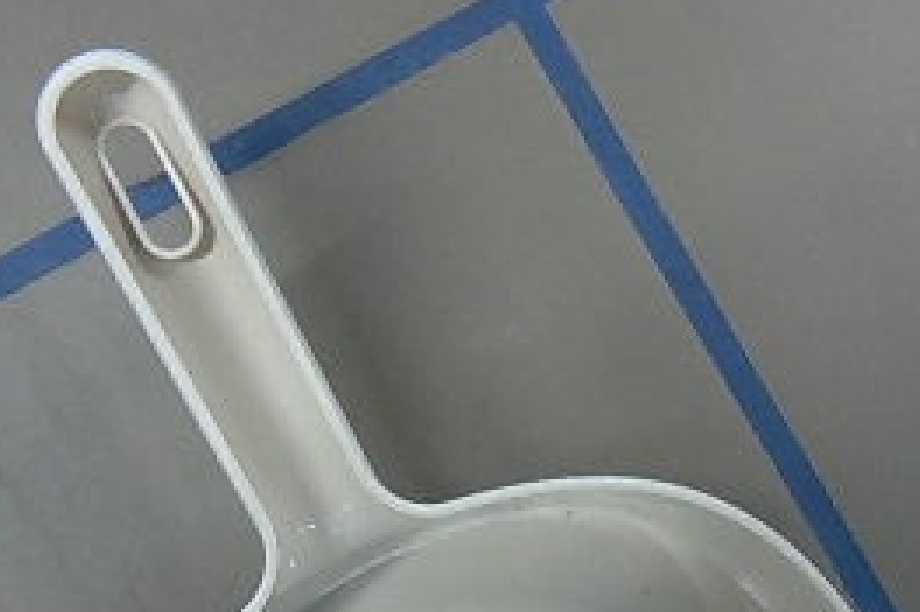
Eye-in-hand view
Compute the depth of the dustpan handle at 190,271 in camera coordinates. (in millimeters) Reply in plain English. The dustpan handle at 190,271 appears at a camera distance of 414 millimeters.
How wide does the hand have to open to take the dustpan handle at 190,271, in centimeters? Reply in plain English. Width-wise, the dustpan handle at 190,271 comes in at 3.4 centimeters.
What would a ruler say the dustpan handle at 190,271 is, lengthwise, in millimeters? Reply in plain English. Taking its longest dimension, the dustpan handle at 190,271 measures about 143 millimeters.
